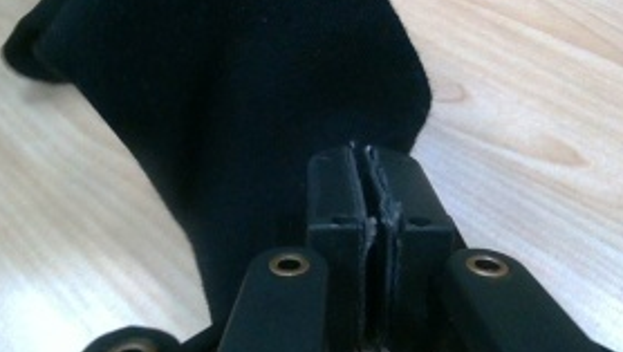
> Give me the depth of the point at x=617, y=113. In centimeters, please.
19.0 cm
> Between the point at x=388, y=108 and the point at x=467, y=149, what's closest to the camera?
The point at x=388, y=108
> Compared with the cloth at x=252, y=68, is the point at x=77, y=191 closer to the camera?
Nope
